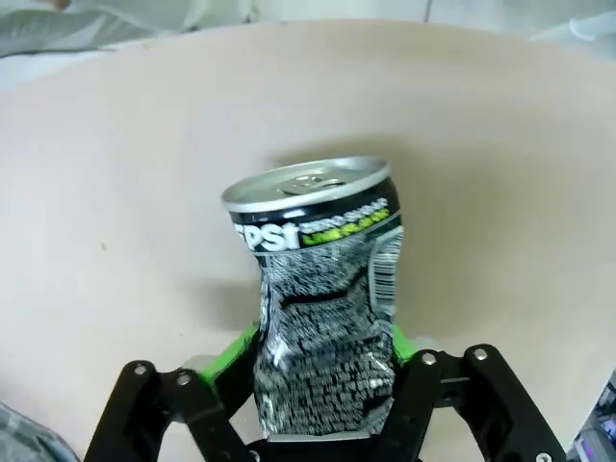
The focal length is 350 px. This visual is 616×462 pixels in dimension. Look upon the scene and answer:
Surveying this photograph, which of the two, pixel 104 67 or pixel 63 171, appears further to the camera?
pixel 63 171

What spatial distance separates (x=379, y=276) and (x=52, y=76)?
17.6cm

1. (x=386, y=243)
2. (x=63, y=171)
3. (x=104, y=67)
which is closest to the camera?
(x=386, y=243)

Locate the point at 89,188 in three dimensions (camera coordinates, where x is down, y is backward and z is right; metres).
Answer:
(-0.025, -0.147, -0.105)

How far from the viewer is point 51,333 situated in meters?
0.19

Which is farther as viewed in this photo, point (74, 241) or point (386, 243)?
point (74, 241)

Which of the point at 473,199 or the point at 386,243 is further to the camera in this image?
the point at 473,199

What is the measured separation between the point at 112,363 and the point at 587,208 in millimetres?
269

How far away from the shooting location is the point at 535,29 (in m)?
0.11

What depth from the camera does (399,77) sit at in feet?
0.38

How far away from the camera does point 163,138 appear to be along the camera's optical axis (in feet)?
0.44

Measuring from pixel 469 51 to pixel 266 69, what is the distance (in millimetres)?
75

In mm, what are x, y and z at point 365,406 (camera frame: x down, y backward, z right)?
(54, -105, 18)

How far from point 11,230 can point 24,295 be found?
0.158ft

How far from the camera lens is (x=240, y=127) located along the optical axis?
0.13 m

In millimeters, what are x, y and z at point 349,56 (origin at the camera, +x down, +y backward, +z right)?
(-65, -114, 15)

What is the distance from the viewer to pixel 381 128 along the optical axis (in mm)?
122

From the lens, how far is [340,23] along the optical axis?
110 millimetres

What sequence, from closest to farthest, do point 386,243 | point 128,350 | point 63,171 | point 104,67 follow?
1. point 386,243
2. point 104,67
3. point 63,171
4. point 128,350

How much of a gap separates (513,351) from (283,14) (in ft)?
0.60

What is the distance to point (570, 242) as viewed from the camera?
0.12m

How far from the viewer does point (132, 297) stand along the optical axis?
0.17 metres

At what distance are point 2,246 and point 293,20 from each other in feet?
0.74
